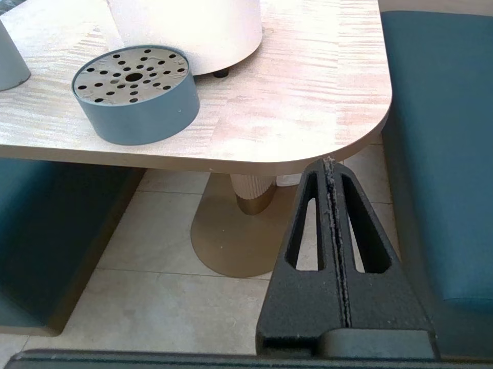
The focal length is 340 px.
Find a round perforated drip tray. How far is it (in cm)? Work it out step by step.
Pixel: (133, 75)
Opposite edges: (74, 82), (188, 70)
Apparent size = √((188 - 74)² + (82 - 70)²) = 115 px
Real size ≈ 11.6 cm
Depth = focal length · real size / apparent size = 340 · 11.6 / 115 = 34.3 cm
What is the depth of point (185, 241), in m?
1.066
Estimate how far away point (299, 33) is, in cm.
47.0
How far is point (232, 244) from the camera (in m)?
1.052
